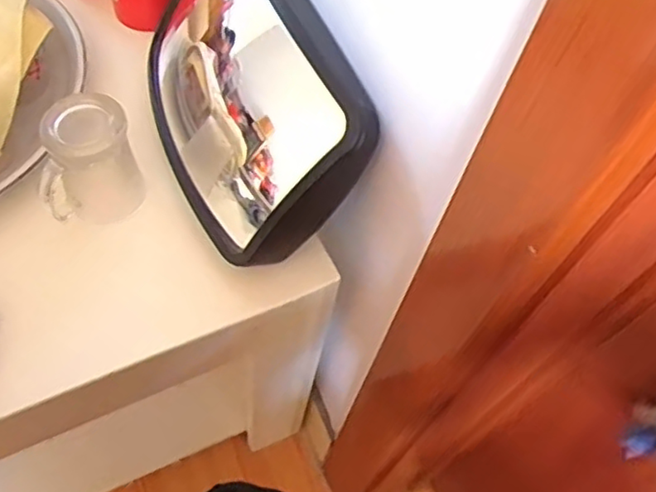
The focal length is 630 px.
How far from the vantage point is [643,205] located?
276 mm

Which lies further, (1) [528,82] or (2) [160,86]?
(2) [160,86]

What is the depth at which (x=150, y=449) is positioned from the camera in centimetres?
79.4

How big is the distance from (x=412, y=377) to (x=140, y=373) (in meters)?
0.206

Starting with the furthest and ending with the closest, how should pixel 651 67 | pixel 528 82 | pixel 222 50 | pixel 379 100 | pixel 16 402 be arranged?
1. pixel 379 100
2. pixel 222 50
3. pixel 16 402
4. pixel 528 82
5. pixel 651 67

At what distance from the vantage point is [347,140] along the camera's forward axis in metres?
0.404

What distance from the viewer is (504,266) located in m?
0.337

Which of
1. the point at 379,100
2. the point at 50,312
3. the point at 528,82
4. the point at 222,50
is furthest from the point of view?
the point at 379,100

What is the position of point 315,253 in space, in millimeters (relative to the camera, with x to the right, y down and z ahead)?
(-12, 6, 529)

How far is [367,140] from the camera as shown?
410mm

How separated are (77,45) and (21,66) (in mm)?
92

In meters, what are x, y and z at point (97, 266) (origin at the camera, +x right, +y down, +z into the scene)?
(-0.194, 0.017, 0.511)

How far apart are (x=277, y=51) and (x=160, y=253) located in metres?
0.217

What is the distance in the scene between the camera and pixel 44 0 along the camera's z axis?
22.79 inches

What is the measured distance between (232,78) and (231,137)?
7.6cm

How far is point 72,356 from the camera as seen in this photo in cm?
46.5

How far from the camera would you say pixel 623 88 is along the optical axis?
21.8 cm

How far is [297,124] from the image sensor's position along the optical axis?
600 millimetres

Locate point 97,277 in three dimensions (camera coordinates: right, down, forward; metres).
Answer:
(-0.192, 0.026, 0.507)

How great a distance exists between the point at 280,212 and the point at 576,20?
24.9 centimetres

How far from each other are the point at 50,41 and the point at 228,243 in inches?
10.85

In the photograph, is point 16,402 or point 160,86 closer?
point 16,402

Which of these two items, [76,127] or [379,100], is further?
[379,100]
